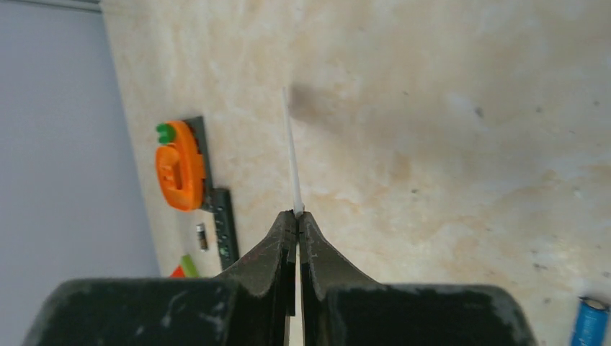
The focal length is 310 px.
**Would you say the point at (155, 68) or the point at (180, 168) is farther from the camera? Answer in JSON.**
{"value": "point at (155, 68)"}

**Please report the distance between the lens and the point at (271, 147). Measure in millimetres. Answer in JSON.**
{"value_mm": 303}

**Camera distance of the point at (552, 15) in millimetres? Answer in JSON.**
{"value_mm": 133}

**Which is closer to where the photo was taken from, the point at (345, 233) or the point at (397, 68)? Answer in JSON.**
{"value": "point at (397, 68)"}

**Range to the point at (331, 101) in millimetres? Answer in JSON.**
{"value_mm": 235}

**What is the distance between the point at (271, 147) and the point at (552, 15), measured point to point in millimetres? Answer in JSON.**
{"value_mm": 224}

